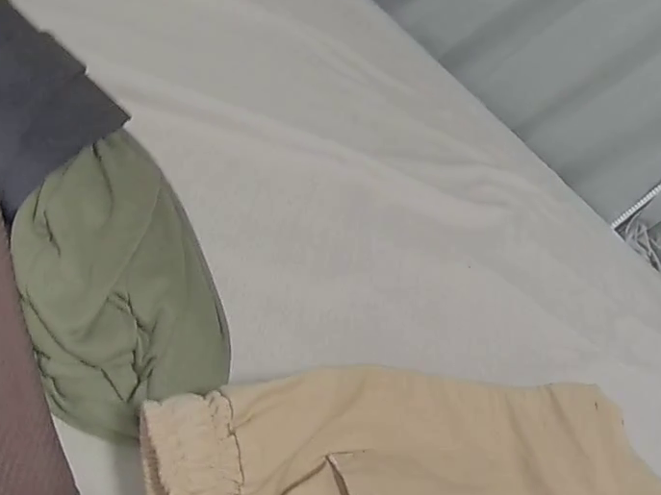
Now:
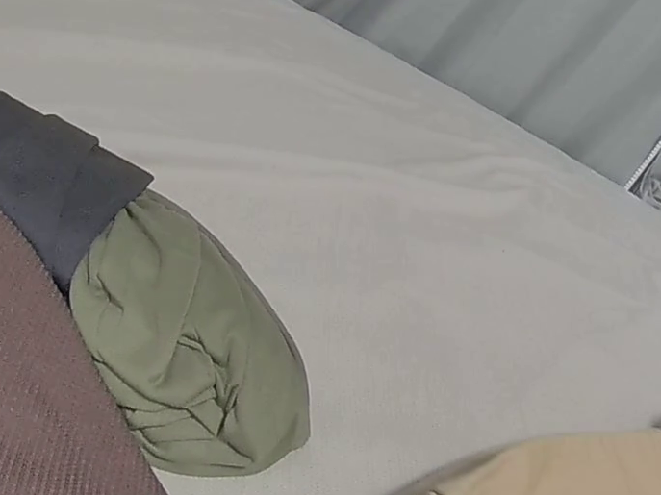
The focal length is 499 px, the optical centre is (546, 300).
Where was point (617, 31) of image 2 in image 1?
[640, 72]
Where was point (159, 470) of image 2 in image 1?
[60, 423]
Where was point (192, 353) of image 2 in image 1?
[119, 313]
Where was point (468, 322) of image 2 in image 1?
[413, 333]
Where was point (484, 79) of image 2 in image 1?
[500, 87]
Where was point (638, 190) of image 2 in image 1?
[623, 231]
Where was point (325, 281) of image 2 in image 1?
[279, 261]
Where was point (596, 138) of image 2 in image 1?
[594, 171]
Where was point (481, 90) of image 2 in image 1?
[494, 97]
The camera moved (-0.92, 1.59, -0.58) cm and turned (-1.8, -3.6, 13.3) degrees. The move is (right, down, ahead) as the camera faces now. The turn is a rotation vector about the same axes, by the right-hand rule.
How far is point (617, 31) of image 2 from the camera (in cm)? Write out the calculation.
Same point in image 1: (640, 72)
Lens distortion: too large to triangulate
Depth by eye ≈ 110.1 cm
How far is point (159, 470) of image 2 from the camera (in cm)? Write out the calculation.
Same point in image 1: (60, 423)
Lens distortion: too large to triangulate
Depth by eye ≈ 16.3 cm
